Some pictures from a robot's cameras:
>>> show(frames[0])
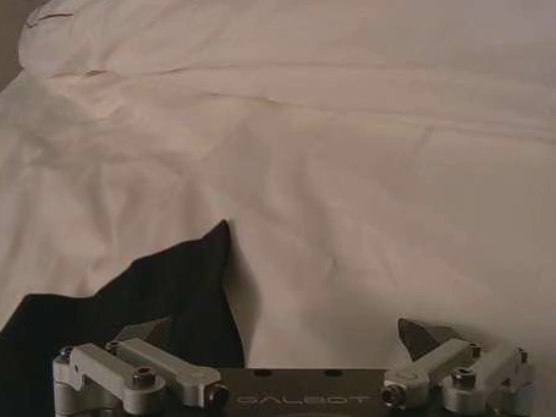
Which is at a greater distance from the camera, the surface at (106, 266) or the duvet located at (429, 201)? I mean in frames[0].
the surface at (106, 266)
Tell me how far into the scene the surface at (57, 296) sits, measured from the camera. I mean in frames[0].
336 mm
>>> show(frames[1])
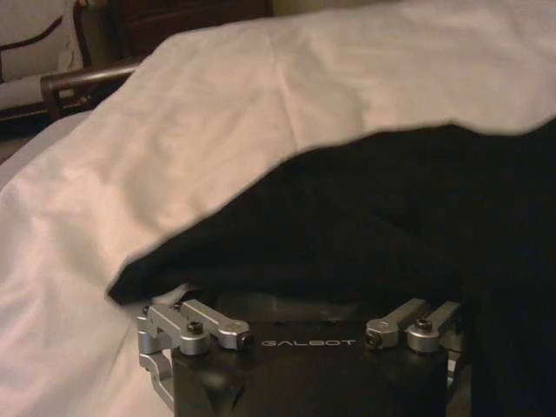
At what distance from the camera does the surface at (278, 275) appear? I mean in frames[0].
267 mm
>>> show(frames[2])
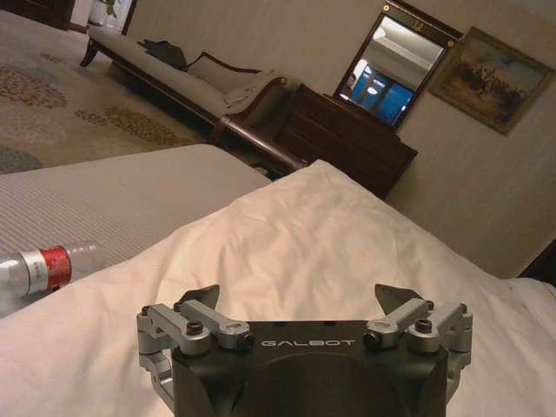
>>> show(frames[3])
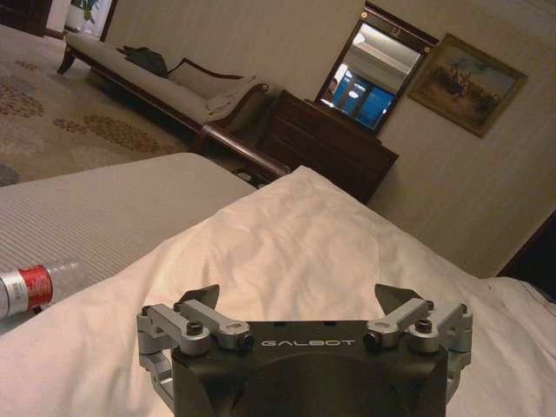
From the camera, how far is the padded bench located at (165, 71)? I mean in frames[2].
2927 mm
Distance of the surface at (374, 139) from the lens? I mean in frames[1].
338 mm
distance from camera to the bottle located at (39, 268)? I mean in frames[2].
489 mm
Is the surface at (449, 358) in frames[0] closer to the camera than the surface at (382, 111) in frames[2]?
yes
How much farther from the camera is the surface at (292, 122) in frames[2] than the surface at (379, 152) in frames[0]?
2693 mm
